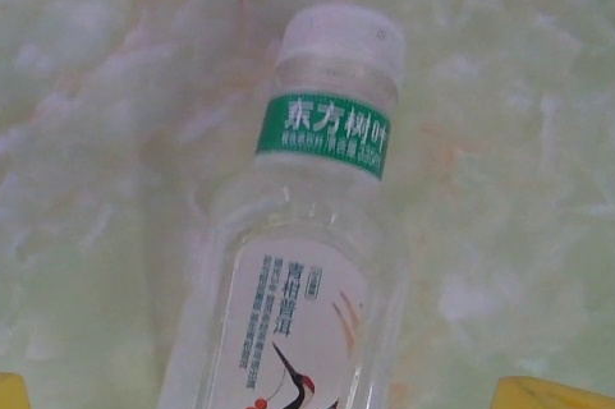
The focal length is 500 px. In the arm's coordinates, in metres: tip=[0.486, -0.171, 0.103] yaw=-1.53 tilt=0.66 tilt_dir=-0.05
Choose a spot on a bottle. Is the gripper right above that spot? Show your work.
Bottle: at (276, 384)
Going straight down, the gripper lands at: (251, 350)
Offset right in the picture: about 0.006 m
Offset up in the picture: about -0.008 m
Picture right, in the arm's axes = (cos(yaw), sin(yaw)) = (cos(-1.53), sin(-1.53)) = (0.041, -0.999)
Picture up, in the arm's axes = (-sin(yaw), cos(yaw)) = (0.999, 0.041)
Move = offset right * picture right + offset up * picture up = 0.006 * (0.041, -0.999) + (-0.008) * (0.999, 0.041) = (-0.008, -0.006) m
Goal = tip + move = (0.486, -0.171) + (-0.008, -0.006) = (0.478, -0.177) m
Distance to move = sqrt((-0.008)^2 + (-0.006)^2) = 0.010 m
Lined up (within 0.02 m)? 0.010 < 0.02, so yes
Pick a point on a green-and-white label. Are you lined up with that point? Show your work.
Green-and-white label: at (343, 129)
Going straight down, the gripper lands at: (251, 350)
Offset right in the picture: about 0.025 m
Offset up in the picture: about 0.058 m
Picture right, in the arm's axes = (cos(yaw), sin(yaw)) = (cos(-1.53), sin(-1.53)) = (0.041, -0.999)
Picture up, in the arm's axes = (-sin(yaw), cos(yaw)) = (0.999, 0.041)
Move = offset right * picture right + offset up * picture up = 0.025 * (0.041, -0.999) + 0.058 * (0.999, 0.041) = (0.059, -0.023) m
Goal = tip + move = (0.486, -0.171) + (0.059, -0.023) = (0.545, -0.194) m
Distance to move = sqrt(0.059^2 + (-0.023)^2) = 0.063 m
Lined up (within 0.02 m)? 0.063 >= 0.02, so no
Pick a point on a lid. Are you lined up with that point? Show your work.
Lid: at (350, 32)
Going straight down, the gripper lands at: (251, 350)
Offset right in the picture: about 0.029 m
Offset up in the picture: about 0.089 m
Picture right, in the arm's axes = (cos(yaw), sin(yaw)) = (cos(-1.53), sin(-1.53)) = (0.041, -0.999)
Picture up, in the arm's axes = (-sin(yaw), cos(yaw)) = (0.999, 0.041)
Move = offset right * picture right + offset up * picture up = 0.029 * (0.041, -0.999) + 0.089 * (0.999, 0.041) = (0.090, -0.025) m
Goal = tip + move = (0.486, -0.171) + (0.090, -0.025) = (0.576, -0.196) m
Distance to move = sqrt(0.090^2 + (-0.025)^2) = 0.093 m
Lined up (within 0.02 m)? 0.093 >= 0.02, so no
